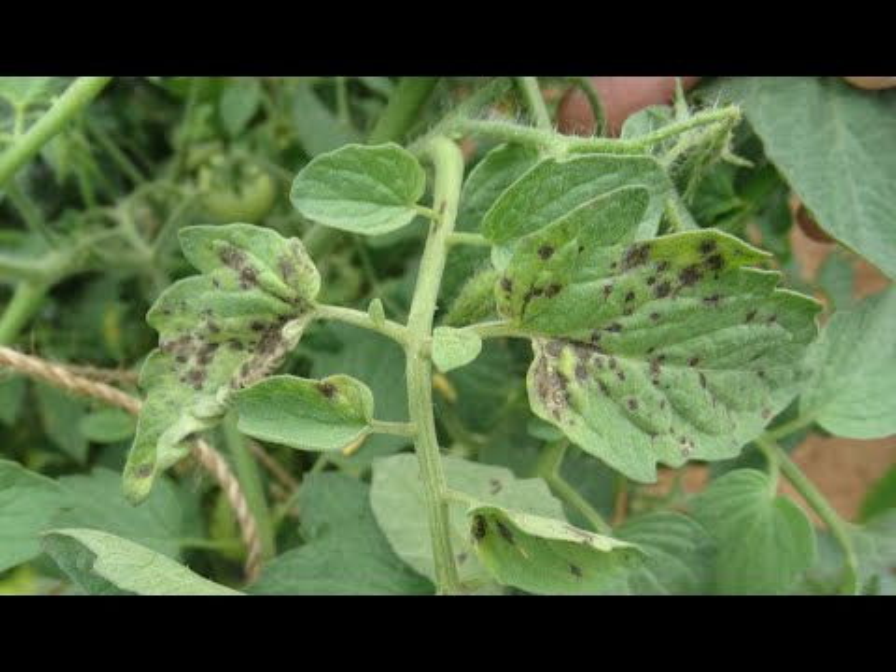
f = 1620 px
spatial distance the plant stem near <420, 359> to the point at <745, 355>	0.087 meters
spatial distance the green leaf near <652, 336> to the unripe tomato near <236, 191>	0.317 meters
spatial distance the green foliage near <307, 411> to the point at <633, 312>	0.086 meters
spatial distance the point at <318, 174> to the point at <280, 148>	0.296 meters
